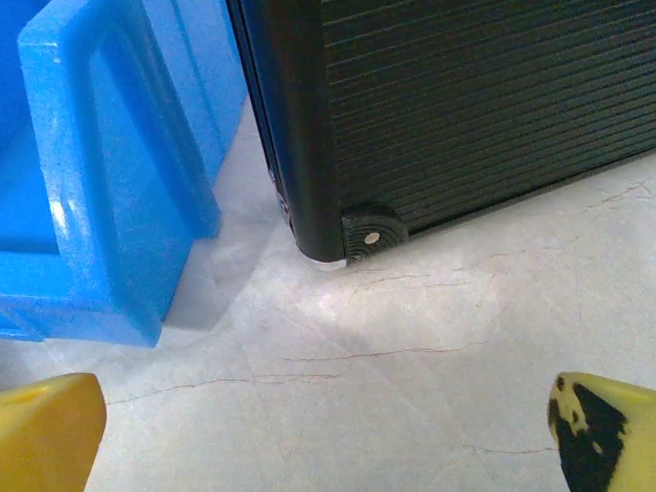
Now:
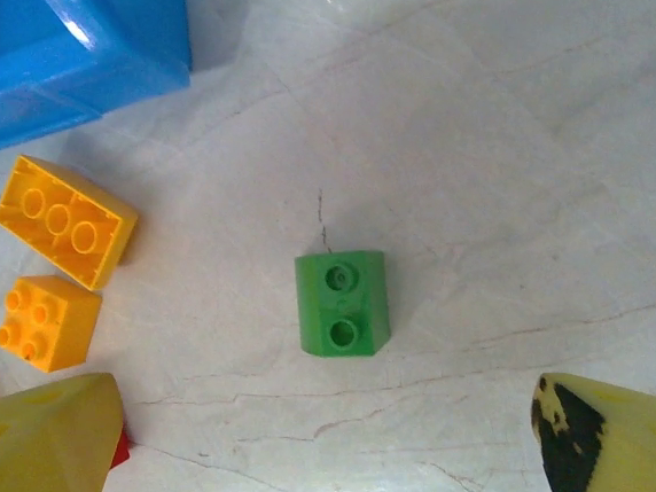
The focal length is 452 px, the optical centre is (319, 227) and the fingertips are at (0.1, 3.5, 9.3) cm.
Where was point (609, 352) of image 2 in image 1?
out of view
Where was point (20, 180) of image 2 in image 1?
out of view
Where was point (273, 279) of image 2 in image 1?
out of view
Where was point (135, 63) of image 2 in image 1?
[110, 311]
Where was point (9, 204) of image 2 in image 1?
out of view
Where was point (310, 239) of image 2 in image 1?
out of view
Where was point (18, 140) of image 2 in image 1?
out of view
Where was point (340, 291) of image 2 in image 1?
out of view
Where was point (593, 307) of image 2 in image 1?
out of view
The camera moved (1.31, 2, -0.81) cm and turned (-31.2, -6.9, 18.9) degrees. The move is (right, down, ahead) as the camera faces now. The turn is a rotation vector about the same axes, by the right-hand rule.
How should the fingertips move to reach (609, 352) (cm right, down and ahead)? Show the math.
Same point in image 1: out of view, so can't triangulate
Estimated depth ≈ 13.7 cm
Right of the camera = (x - centre x) * depth / focal length = (609 - 319) * 13.7 / 452 = 8.8 cm
Down from the camera = (y - centre y) * depth / focal length = (352 - 227) * 13.7 / 452 = 3.8 cm
From the fingertips = (right, down, depth) - fingertips = (8.8, 3.8, 13.7) - (0.1, 3.5, 9.3) = (8.7, 0.3, 4.4) cm
Would closing now pinch that exact spot? no
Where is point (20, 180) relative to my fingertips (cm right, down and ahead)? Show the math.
Same point in image 1: out of view, so can't triangulate
Estimated depth ≈ 19.1 cm
Right of the camera ≈ -12.8 cm
Down from the camera ≈ -2.0 cm
From the fingertips = (right, down, depth) - fingertips = (-12.8, -2.0, 19.1) - (0.1, 3.5, 9.3) = (-12.9, -5.5, 9.8) cm
Would closing now pinch that exact spot? no
